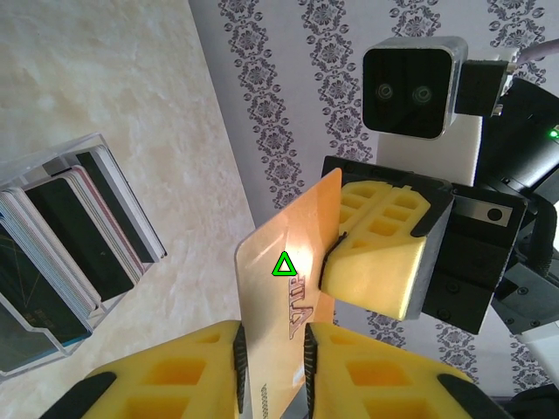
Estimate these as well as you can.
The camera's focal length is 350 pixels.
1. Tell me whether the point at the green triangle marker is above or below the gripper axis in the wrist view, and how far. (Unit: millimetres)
17 millimetres up
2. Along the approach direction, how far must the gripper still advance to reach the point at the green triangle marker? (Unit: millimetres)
11 millimetres
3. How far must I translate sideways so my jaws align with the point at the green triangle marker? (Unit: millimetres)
2 millimetres to the right
